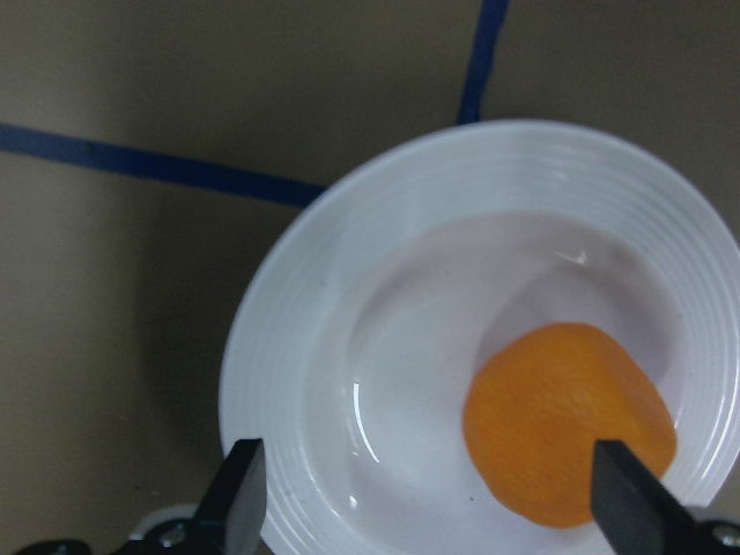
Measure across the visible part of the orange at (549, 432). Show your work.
Actual size ~ 7.5 cm
Opposite edges: (482, 475), (643, 373)
Apparent size = sqrt((643 - 482)**2 + (475 - 373)**2) = 191 px
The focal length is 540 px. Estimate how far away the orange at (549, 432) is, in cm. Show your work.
Distance = focal length * actual size / apparent size = 540 * 7.5 / 191 = 21.2 cm
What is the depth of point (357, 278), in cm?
19.9
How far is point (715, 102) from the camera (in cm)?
22.1
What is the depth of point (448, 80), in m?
0.207
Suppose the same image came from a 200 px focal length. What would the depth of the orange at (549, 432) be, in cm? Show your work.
Distance = focal length * actual size / apparent size = 200 * 7.5 / 191 = 7.9 cm
